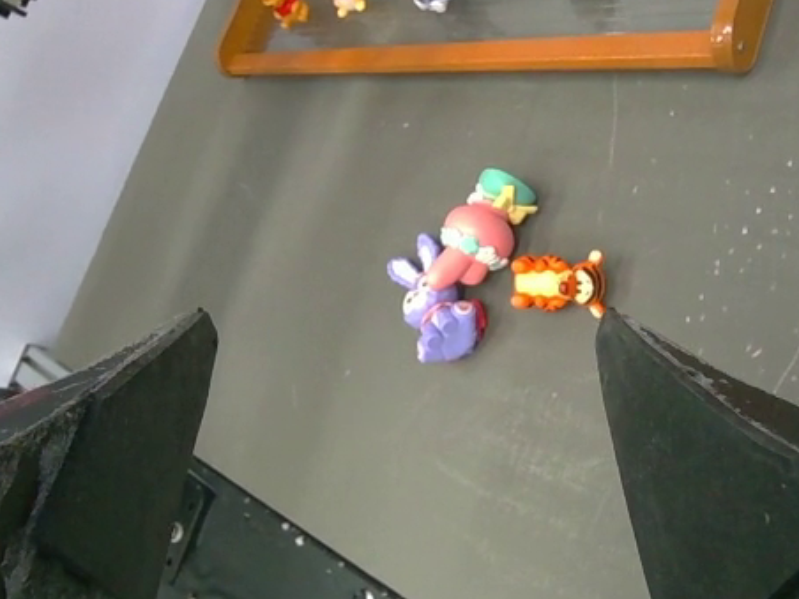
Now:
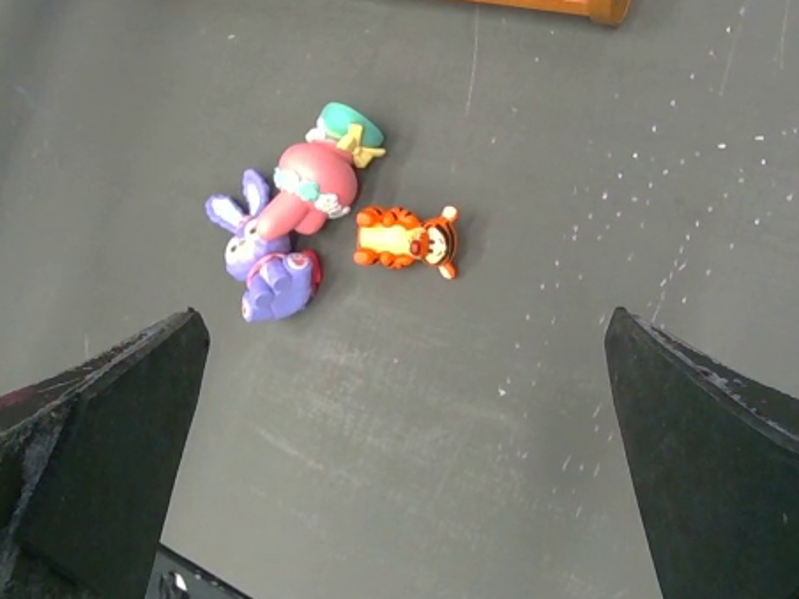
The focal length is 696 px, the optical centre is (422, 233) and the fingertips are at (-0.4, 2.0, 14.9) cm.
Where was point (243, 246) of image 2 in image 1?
[416, 297]
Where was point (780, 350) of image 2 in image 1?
out of view
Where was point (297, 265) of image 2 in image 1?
[462, 311]
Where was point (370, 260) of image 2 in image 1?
[526, 304]
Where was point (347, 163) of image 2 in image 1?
[503, 220]
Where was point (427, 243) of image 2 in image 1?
[575, 284]
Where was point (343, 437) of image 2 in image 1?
[509, 467]
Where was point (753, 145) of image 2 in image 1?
out of view
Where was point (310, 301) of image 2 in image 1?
[476, 344]
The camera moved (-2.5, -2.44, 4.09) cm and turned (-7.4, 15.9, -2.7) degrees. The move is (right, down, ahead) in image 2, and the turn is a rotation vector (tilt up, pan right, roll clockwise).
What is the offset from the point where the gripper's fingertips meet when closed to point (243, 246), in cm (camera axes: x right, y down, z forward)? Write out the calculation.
Match in image 1: (416, 297)
Lens distortion: small
Without the rotation = (416, 297) rotated by (7.4, -15.9, 2.7) degrees = (216, 202)
Disparity in y = 202 − 246 = -44 px
Pixels from centre = 202 − 233 = -31 px
Depth = (focal length × move down − pixels from centre × move ahead) ÷ disparity = (696 × (-2.44) − (-31) × 4.09) ÷ (-44) = (-1698.24 − (-126.79)) ÷ (-44) = -1571.45 ÷ (-44) = 35.7 cm
Right of the camera = (x − centre x) × depth ÷ focal length = (243 − 422) × 35.7 ÷ 696 = -9.2 cm
Down from the camera = (y − centre y) × depth ÷ focal length = (246 − 233) × 35.7 ÷ 696 = 0.7 cm
Offset = (right, down, depth) − fingertips = (-9.2, 0.7, 35.7) − (-0.4, 2.0, 14.9) = (-8.8, -1.3, 20.8) cm
Between the fingers? no
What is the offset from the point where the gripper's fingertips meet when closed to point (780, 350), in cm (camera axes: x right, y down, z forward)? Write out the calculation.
Match in image 1: out of view, so can't triangulate
Depth by eye ≈ 27.9 cm
Right of the camera = (x − centre x) × depth ÷ focal length = (780 − 422) × 27.9 ÷ 696 = 14.4 cm
Down from the camera = (y − centre y) × depth ÷ focal length = (350 − 233) × 27.9 ÷ 696 = 4.7 cm
Offset = (right, down, depth) − fingertips = (14.4, 4.7, 27.9) − (-0.4, 2.0, 14.9) = (14.8, 2.7, 13.0) cm
Between the fingers? no
